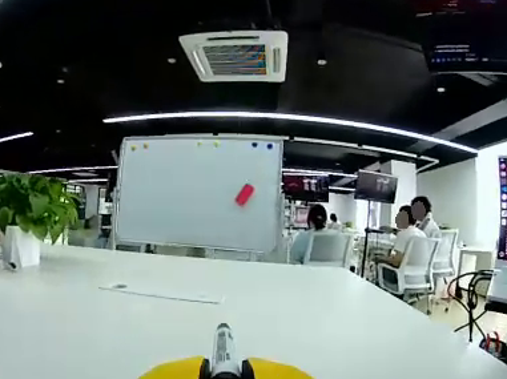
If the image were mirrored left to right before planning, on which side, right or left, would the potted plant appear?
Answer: right
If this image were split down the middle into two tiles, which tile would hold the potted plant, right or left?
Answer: left
